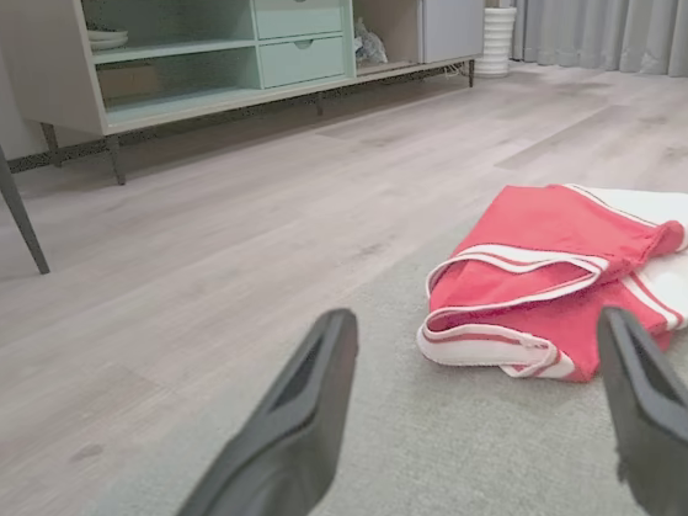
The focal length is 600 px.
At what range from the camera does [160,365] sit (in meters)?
1.005

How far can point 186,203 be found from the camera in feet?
5.485

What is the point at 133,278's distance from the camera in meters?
1.289

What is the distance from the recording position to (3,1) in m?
1.774

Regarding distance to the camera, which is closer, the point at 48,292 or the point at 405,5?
the point at 48,292

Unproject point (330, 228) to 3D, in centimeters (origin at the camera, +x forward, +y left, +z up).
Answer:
(146.2, 2.7, 7.0)

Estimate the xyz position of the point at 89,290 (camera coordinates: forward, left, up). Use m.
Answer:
(1.263, 0.475, -0.063)

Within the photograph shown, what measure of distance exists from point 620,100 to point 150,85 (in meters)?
1.993

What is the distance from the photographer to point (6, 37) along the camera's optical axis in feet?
6.011

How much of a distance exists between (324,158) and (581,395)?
5.891 feet

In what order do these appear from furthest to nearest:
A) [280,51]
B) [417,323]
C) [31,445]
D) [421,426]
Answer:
1. [280,51]
2. [31,445]
3. [417,323]
4. [421,426]

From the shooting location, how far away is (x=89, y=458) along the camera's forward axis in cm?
83.1

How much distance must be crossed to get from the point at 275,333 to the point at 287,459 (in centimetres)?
99.4

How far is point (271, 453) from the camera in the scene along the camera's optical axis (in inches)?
3.03

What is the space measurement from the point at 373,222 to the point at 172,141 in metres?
1.055

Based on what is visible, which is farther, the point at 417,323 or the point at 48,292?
the point at 48,292

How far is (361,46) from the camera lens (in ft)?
8.604

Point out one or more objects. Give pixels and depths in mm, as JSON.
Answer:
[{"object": "garment", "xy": [590, 270], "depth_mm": 278}, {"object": "low TV cabinet", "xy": [239, 43], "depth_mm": 2016}]
